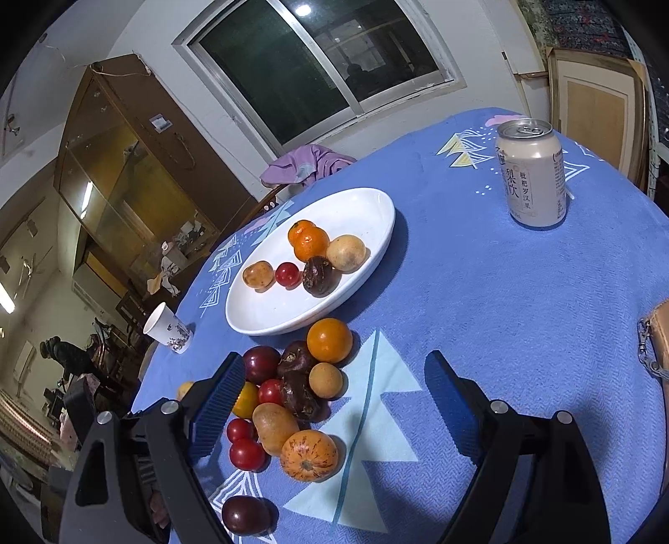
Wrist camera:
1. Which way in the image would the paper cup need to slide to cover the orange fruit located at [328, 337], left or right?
right
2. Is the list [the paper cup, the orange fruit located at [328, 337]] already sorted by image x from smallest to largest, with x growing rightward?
yes
